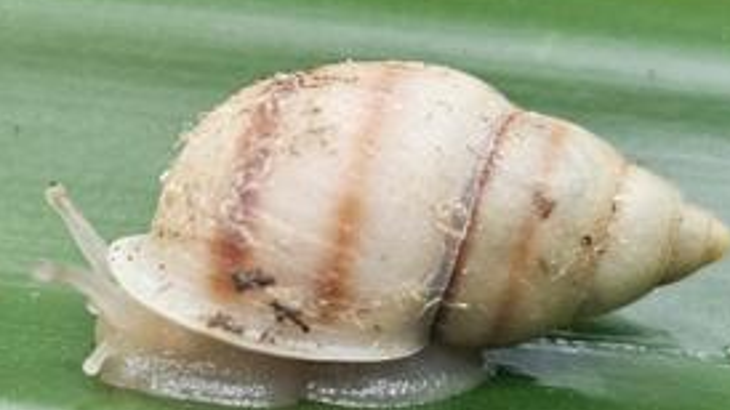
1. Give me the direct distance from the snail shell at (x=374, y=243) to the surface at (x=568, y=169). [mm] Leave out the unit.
8
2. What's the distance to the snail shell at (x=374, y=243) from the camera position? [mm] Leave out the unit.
87
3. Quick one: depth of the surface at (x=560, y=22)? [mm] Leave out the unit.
95
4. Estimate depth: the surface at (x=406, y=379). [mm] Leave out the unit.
89
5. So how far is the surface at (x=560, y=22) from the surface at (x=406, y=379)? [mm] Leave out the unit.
17
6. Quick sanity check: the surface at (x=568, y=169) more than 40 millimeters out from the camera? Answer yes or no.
Yes
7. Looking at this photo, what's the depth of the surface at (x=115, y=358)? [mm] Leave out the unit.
84
